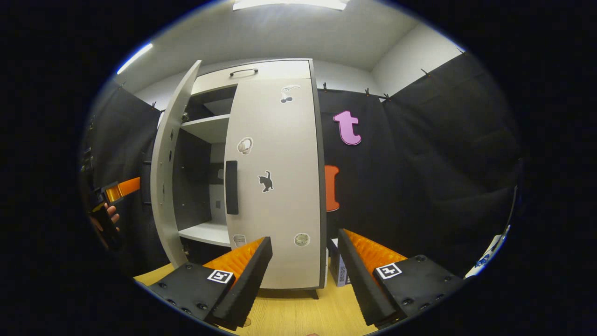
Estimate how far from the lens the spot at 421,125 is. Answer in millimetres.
About 710 mm from the camera.
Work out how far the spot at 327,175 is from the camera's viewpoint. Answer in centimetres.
Close to 88.2 cm.
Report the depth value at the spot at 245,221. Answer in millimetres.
Depth: 368 mm.
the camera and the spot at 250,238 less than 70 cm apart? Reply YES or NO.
YES
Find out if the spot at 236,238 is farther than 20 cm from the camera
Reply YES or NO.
YES
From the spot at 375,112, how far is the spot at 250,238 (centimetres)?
My estimate is 120.7 cm.
